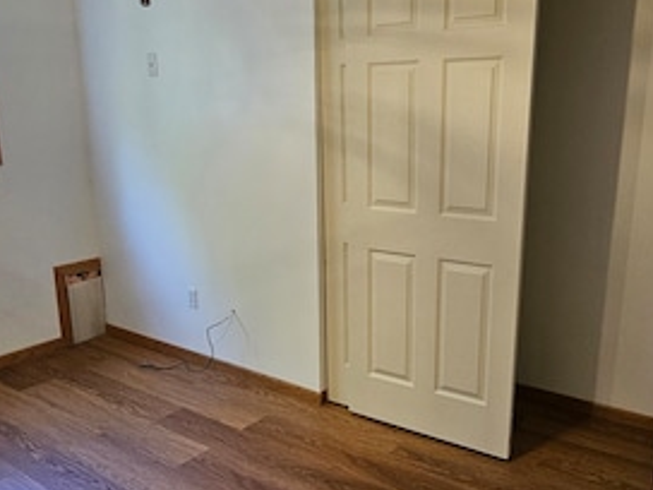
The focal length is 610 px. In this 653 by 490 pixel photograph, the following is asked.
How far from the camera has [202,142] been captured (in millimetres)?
3228

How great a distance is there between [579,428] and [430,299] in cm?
96

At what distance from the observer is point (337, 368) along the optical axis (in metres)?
2.96

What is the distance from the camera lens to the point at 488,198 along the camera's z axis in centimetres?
234

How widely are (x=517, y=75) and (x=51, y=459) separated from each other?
2.42m

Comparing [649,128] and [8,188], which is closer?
[649,128]

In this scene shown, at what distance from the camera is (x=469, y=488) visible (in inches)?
90.3

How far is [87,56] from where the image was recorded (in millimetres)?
3695

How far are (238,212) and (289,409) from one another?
103 centimetres

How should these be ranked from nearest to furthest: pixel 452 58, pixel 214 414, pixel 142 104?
pixel 452 58 → pixel 214 414 → pixel 142 104

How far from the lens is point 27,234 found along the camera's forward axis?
360cm

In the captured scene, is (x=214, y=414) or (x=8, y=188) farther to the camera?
(x=8, y=188)

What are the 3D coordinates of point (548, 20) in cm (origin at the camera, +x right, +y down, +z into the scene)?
(99, -98, 269)

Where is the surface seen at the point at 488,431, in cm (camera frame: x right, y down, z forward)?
(69, 79, 249)

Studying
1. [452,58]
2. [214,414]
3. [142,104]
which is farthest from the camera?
[142,104]

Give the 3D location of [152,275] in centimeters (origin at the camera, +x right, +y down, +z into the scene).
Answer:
(-102, 20, 368)

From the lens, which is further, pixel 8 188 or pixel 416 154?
pixel 8 188

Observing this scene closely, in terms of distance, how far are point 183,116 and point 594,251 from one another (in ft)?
7.08

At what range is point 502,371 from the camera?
7.91ft

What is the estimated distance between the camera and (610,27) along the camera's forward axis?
8.33ft

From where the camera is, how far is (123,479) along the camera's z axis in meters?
2.43

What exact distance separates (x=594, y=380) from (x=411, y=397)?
900mm

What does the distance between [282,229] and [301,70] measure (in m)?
0.74
